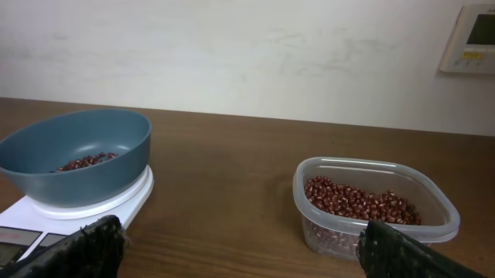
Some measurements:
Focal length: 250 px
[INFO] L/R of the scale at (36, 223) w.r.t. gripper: left
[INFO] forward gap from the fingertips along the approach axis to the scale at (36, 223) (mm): 148
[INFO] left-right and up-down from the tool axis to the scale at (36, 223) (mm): 244 to the left / 139 down
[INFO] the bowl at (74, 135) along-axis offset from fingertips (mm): 267
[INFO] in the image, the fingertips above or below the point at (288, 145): below
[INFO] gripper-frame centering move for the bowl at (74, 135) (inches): 10 to the left / 3 down
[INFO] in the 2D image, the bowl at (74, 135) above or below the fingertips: above
